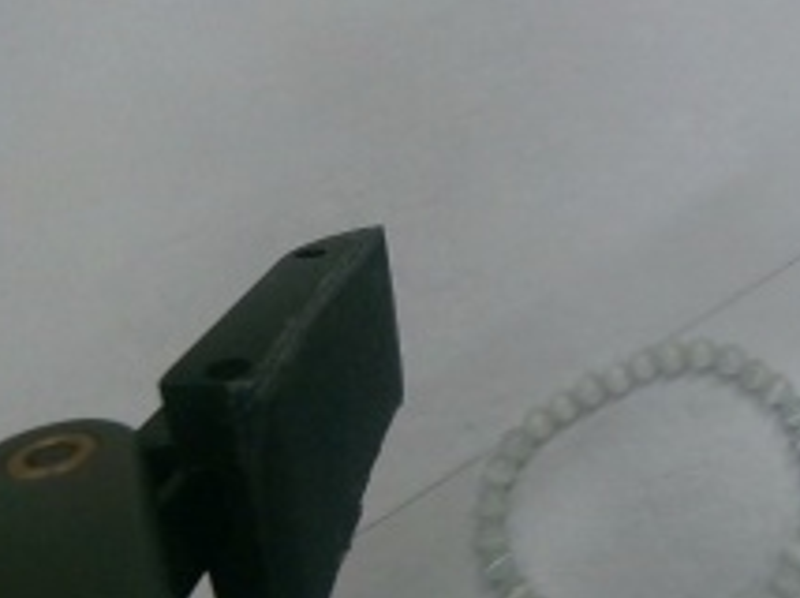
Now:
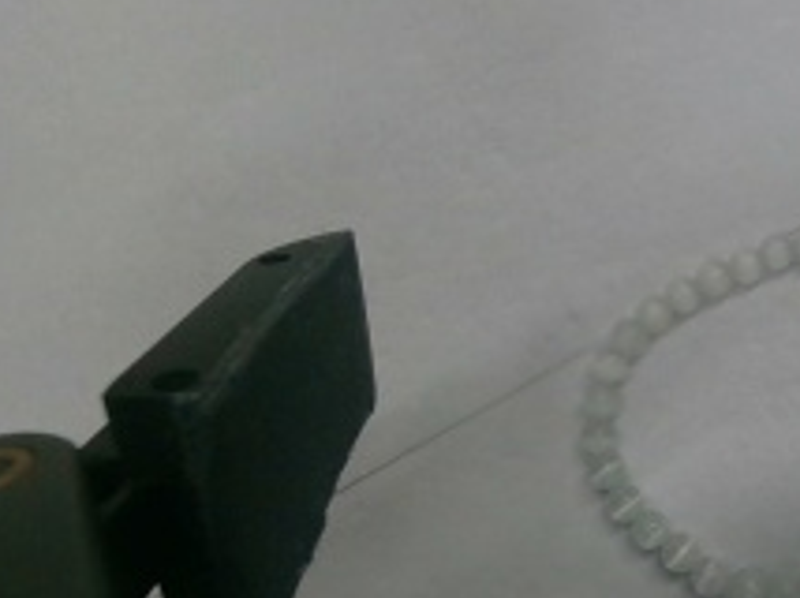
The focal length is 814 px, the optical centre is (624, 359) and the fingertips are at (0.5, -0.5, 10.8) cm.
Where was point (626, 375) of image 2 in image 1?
[514, 478]
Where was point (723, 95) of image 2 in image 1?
[595, 229]
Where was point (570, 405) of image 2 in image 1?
[466, 506]
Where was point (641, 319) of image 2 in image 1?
[526, 428]
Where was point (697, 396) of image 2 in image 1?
[578, 493]
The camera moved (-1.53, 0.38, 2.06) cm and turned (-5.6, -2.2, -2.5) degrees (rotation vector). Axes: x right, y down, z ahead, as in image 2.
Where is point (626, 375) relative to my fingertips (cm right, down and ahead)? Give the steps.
Same point in image 1: (514, 478)
Lens distortion: small
Without the rotation = (514, 478) rotated by (5.6, 2.2, 2.5) degrees = (543, 393)
Parallax in x = 543 − 626 = -83 px
Pixels from centre = 543 − 624 = -81 px
Depth = (focal length × move right − pixels from centre × move ahead) / parallax = (814 × (-1.53) − (-81) × 2.06) / (-83) = (-1245.42 − (-166.86)) / (-83) = -1078.56 / (-83) = 13.0 cm
Right of the camera = (x − centre x) × depth / focal length = (626 − 624) × 13.0 / 814 = 0.0 cm
Down from the camera = (y − centre y) × depth / focal length = (375 − 359) × 13.0 / 814 = 0.3 cm
Offset = (right, down, depth) − fingertips = (0.0, 0.3, 13.0) − (0.5, -0.5, 10.8) = (-0.5, 0.8, 2.2) cm
Between the fingers? no
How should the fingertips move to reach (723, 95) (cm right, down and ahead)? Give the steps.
Same point in image 1: (595, 229)
Lens distortion: small
Without the rotation = (595, 229) rotated by (5.6, 2.2, 2.5) degrees = (634, 145)
Parallax in x = 634 − 723 = -89 px
Pixels from centre = 634 − 624 = 10 px
Depth = (focal length × move right − pixels from centre × move ahead) / parallax = (814 × (-1.53) − 10 × 2.06) / (-89) = (-1245.42 − 20.6) / (-89) = -1266.02 / (-89) = 14.2 cm
Right of the camera = (x − centre x) × depth / focal length = (723 − 624) × 14.2 / 814 = 1.7 cm
Down from the camera = (y − centre y) × depth / focal length = (95 − 359) × 14.2 / 814 = -4.6 cm
Offset = (right, down, depth) − fingertips = (1.7, -4.6, 14.2) − (0.5, -0.5, 10.8) = (1.2, -4.1, 3.4) cm
Between the fingers? no
